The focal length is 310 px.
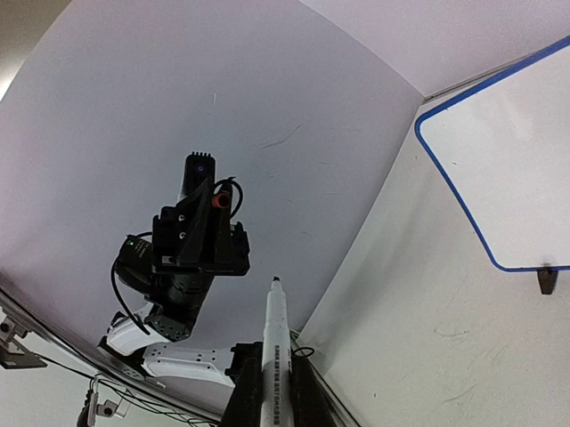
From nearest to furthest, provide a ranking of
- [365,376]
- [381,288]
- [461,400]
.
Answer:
[461,400], [365,376], [381,288]

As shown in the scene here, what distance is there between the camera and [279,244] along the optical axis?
27.71 inches

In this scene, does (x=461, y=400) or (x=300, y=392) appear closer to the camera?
(x=300, y=392)

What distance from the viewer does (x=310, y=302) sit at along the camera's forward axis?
72.4 centimetres

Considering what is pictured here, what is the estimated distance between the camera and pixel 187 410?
638 mm

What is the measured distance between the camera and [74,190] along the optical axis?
59.1 cm

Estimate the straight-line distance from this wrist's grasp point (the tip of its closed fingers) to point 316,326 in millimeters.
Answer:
597

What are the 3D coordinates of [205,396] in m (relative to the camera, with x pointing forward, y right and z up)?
(0.679, -0.188, -0.466)

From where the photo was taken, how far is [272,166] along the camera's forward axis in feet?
2.284

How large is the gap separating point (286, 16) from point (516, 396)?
0.886 metres

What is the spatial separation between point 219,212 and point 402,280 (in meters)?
0.362

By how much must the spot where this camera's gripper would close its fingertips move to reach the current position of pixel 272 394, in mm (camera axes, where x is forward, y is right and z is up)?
(-11, -4, -3)

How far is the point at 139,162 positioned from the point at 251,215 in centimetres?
28.1

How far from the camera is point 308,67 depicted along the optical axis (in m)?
0.710

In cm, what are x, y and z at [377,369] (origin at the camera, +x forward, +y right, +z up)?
(41.5, 15.2, -23.8)

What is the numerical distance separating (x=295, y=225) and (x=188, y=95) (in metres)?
0.391

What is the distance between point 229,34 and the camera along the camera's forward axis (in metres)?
0.661

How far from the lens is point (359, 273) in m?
0.621

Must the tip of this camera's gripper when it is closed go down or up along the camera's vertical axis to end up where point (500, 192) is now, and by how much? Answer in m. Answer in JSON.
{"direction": "up", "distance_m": 0.072}

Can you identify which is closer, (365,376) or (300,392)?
(300,392)

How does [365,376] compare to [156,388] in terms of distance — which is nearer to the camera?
[365,376]

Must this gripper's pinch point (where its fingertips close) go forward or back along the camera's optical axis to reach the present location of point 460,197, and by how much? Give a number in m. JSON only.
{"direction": "forward", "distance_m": 0.188}

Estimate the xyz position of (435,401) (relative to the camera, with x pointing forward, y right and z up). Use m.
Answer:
(0.291, 0.191, -0.227)

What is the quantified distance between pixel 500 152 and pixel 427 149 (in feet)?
0.253

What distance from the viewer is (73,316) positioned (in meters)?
0.593

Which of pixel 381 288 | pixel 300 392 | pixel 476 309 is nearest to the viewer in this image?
pixel 300 392

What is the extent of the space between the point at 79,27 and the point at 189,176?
0.635m
